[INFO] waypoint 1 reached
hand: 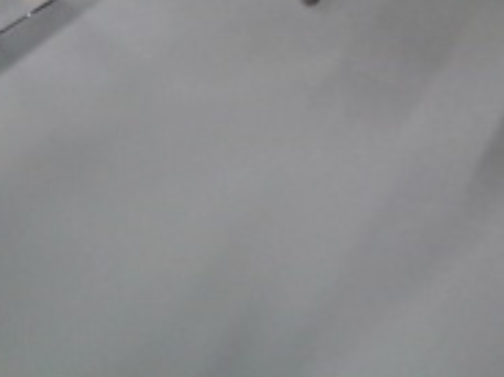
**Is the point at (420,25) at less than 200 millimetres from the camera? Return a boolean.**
false

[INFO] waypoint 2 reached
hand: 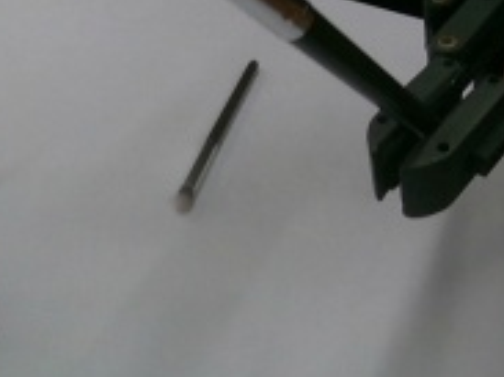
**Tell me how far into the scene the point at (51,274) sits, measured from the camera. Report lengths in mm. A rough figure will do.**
243 millimetres

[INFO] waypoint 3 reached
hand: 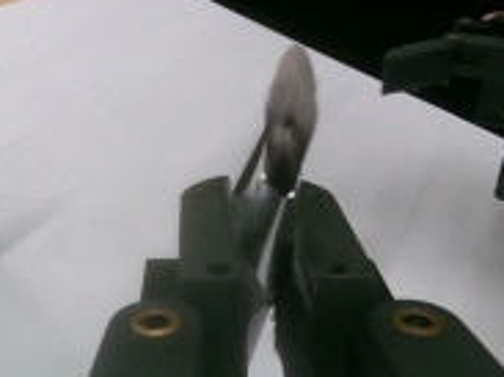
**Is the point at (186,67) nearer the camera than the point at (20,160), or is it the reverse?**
the point at (20,160)

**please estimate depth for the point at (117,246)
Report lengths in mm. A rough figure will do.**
315 millimetres

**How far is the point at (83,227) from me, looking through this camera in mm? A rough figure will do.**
318 millimetres

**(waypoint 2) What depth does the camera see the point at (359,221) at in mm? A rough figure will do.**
297 millimetres

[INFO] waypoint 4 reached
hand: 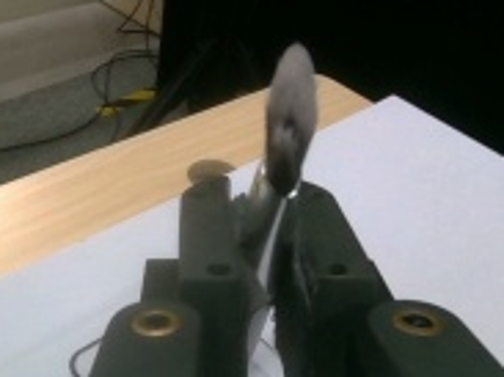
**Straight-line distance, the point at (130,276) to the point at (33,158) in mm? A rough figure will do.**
1258 millimetres

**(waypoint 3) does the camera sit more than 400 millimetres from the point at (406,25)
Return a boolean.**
true

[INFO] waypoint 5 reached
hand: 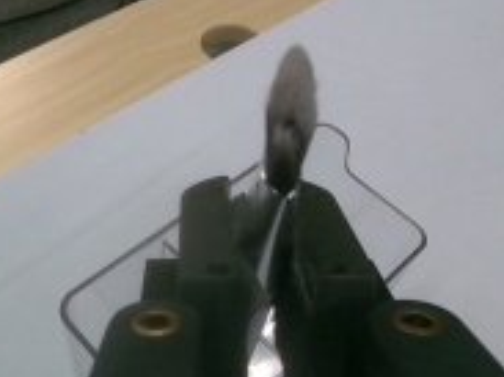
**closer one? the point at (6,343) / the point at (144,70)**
the point at (6,343)

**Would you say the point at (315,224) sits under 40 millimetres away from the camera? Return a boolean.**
false

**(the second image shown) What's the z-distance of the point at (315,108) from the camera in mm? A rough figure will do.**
372 millimetres

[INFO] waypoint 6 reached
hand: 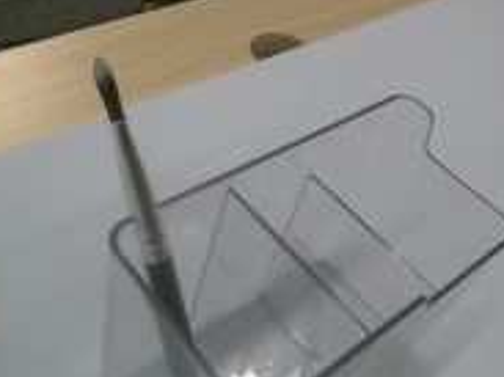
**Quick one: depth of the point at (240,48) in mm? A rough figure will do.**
433 millimetres

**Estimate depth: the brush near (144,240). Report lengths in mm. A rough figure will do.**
150 millimetres

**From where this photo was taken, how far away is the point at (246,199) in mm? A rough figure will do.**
188 millimetres

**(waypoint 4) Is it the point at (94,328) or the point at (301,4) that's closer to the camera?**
the point at (94,328)

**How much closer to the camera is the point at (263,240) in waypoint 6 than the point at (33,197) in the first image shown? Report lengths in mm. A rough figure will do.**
40 millimetres

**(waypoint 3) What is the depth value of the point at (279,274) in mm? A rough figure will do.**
89 millimetres

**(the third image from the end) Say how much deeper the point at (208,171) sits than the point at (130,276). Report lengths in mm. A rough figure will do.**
141 millimetres

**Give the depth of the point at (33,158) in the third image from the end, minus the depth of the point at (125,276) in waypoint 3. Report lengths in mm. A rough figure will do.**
1232 millimetres

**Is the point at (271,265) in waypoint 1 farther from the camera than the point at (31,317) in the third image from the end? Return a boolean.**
false

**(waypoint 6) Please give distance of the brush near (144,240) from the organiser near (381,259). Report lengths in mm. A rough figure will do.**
84 millimetres

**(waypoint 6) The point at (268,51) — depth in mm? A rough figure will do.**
438 millimetres

